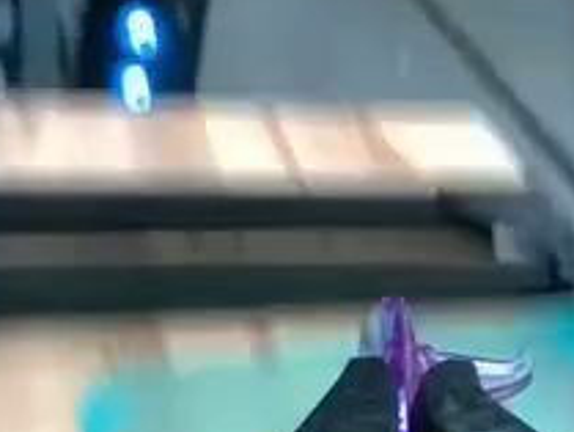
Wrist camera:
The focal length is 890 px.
The spot at pixel (366, 290) is how far from the camera? (in cm) Roughly is fine.

The camera sees the spot at pixel (366, 290) at a depth of 38 centimetres.

Find the depth of the spot at pixel (289, 61). (in cm) Roughly is fine.

The distance between the lens and the spot at pixel (289, 61) is 276 centimetres.

Depth difference? the spot at pixel (141, 116) vs. the spot at pixel (166, 284). (in cm) Roughly is fine.

Subtracting the depth of the spot at pixel (166, 284) from that of the spot at pixel (141, 116) gives 15 centimetres.

How far away from the viewer does the spot at pixel (287, 9) sit? (in cm) Roughly is fine.

The spot at pixel (287, 9) lies at roughly 315 centimetres from the camera.

Could you check if the spot at pixel (553, 356) is closer to the camera than 18 centimetres?

no

Estimate the distance that separates the spot at pixel (317, 64) and the spot at pixel (553, 356). (in cm) Roughly is fine.

The spot at pixel (317, 64) and the spot at pixel (553, 356) are 252 centimetres apart.

For this image, determine the depth of the spot at pixel (317, 64). (in cm) Roughly is fine.

The distance between the lens and the spot at pixel (317, 64) is 277 centimetres.

Please give distance of the spot at pixel (366, 290) from the spot at pixel (141, 116). (in cm) Roughly is fine.

Measured point to point, the spot at pixel (366, 290) and the spot at pixel (141, 116) are 20 centimetres apart.

